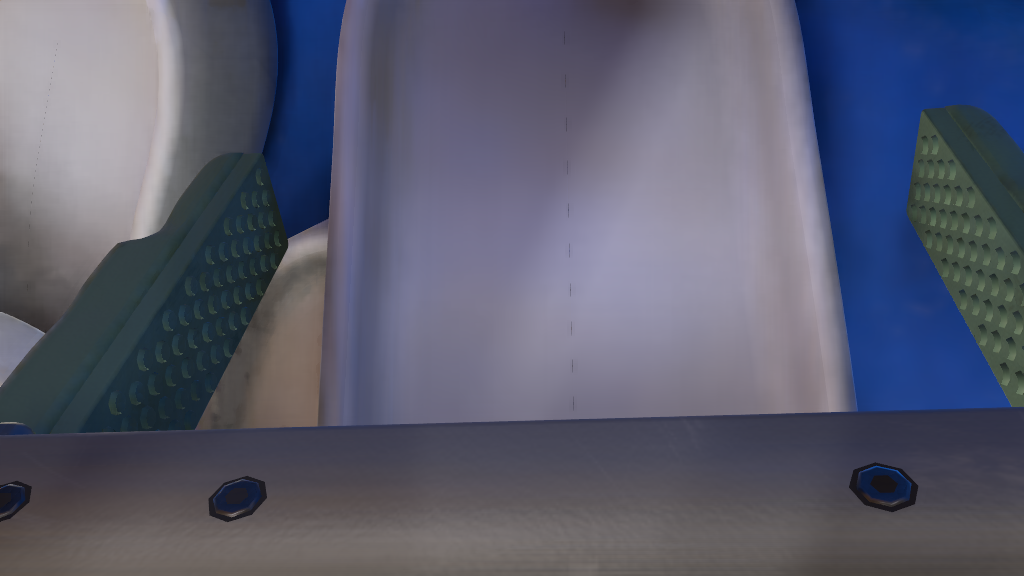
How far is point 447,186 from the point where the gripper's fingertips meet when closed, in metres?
0.024

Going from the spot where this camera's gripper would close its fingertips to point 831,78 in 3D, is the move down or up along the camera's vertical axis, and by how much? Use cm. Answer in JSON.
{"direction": "up", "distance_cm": 2.9}

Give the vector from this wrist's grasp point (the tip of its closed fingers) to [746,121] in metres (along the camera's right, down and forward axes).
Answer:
(0.029, -0.011, 0.001)

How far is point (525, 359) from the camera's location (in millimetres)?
160

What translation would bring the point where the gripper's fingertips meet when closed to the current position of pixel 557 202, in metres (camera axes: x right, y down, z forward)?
(-0.004, 0.004, 0.002)

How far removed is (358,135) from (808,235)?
3.03 inches

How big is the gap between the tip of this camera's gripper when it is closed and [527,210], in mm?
11

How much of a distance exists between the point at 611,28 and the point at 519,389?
70mm

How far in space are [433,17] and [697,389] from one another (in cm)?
8.6

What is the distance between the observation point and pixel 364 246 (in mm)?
156

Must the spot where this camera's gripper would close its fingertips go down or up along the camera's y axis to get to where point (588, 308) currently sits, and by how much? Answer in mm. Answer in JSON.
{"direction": "down", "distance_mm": 22}

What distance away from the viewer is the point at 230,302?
145 mm

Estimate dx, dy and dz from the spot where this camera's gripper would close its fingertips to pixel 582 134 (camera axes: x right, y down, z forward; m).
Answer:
(0.001, -0.009, 0.005)

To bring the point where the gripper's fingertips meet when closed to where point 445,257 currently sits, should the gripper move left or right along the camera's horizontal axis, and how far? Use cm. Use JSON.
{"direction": "left", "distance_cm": 2.4}

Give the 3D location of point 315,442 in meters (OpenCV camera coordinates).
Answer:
(-0.017, 0.013, 0.080)

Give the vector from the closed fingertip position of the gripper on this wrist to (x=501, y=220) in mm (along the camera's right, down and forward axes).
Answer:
(-14, 7, 2)

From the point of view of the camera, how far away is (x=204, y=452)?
0.263 feet

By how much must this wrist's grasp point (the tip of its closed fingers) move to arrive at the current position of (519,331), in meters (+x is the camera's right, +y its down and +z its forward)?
(-0.011, 0.026, -0.002)

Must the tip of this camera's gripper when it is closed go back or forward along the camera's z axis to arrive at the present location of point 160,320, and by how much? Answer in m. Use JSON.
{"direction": "back", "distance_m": 0.038}

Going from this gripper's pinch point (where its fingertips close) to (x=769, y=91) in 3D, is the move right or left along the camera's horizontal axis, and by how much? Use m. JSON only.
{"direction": "right", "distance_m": 0.032}
